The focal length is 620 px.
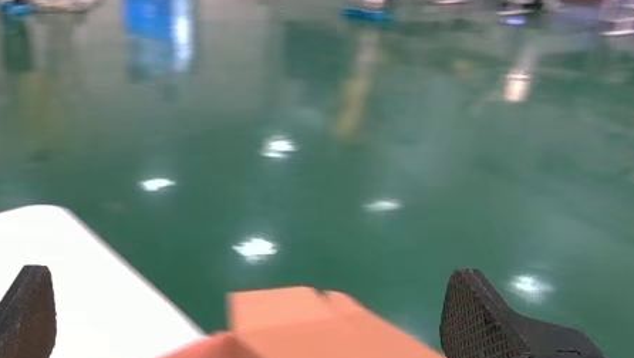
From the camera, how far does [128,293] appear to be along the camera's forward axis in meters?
0.741

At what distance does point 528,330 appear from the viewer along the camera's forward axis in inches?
4.84

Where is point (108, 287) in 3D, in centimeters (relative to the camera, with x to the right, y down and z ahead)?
(-26.1, 13.5, 74.2)

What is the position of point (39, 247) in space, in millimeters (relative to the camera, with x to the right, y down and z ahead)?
(-383, 93, 805)

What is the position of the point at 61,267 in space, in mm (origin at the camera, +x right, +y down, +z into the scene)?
(-334, 115, 768)

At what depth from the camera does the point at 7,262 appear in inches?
29.99

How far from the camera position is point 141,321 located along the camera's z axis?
0.690 metres

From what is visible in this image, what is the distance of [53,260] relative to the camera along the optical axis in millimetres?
785

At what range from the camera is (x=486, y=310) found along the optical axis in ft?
0.428

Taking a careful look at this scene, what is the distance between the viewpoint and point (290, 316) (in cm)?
65.0

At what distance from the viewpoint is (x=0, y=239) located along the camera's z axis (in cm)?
81.0

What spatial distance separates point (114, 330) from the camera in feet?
2.184
